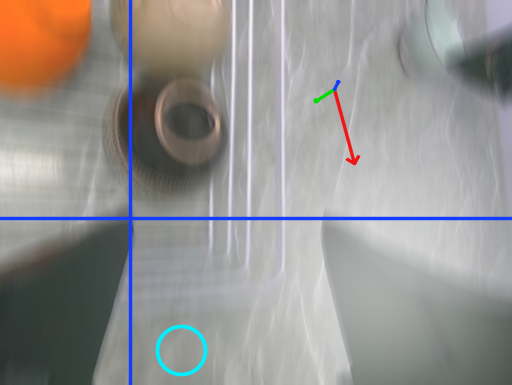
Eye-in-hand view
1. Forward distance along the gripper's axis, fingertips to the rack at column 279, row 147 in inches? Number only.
4.1
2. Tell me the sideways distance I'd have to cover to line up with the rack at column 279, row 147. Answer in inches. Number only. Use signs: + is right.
+1.4
